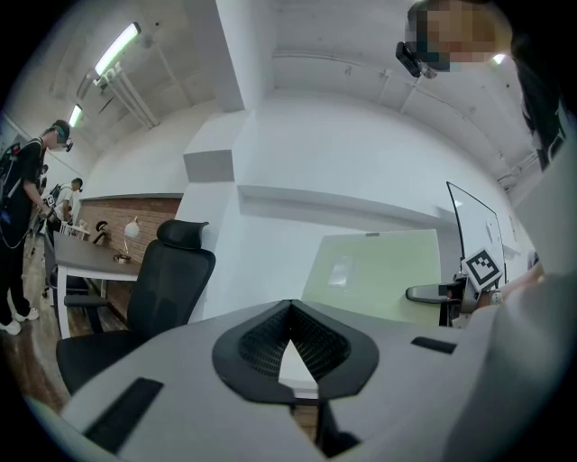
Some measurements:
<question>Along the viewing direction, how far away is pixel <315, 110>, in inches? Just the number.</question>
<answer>42.7</answer>
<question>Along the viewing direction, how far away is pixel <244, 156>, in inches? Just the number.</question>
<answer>34.5</answer>
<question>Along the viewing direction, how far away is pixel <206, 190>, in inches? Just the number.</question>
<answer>32.4</answer>
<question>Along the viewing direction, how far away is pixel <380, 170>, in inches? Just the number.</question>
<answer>33.6</answer>
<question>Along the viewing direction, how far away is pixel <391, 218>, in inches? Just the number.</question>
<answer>35.6</answer>
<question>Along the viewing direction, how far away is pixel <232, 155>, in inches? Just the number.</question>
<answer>29.0</answer>
